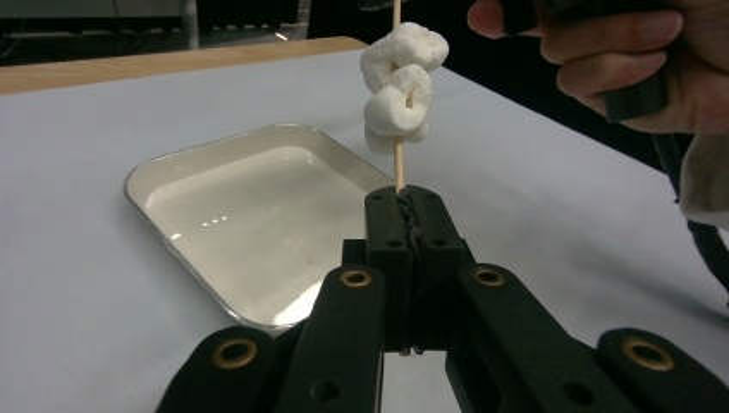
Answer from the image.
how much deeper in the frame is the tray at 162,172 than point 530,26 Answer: around 6.4 cm
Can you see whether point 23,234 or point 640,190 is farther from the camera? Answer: point 640,190
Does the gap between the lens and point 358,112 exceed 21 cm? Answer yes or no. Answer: yes
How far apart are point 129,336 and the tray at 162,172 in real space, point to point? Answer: around 10.9 cm
